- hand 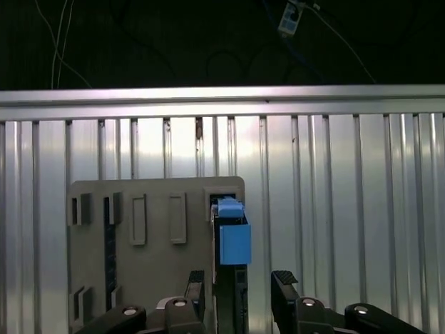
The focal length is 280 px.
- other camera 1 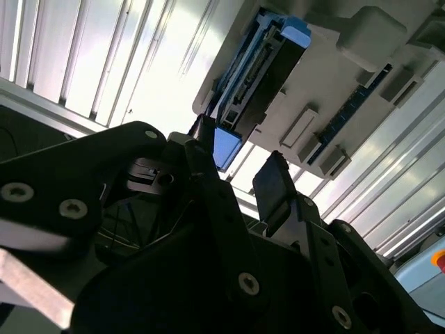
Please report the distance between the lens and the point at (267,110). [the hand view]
35.6 cm
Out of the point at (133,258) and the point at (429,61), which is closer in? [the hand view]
the point at (133,258)
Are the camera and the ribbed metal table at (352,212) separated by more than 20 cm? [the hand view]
yep
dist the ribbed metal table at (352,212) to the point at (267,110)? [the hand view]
16.7 cm
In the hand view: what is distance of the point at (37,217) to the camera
34.0 cm
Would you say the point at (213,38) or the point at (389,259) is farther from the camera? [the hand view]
the point at (213,38)
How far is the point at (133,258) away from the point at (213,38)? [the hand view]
107.9 cm
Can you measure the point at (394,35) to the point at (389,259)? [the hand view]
124.4 cm
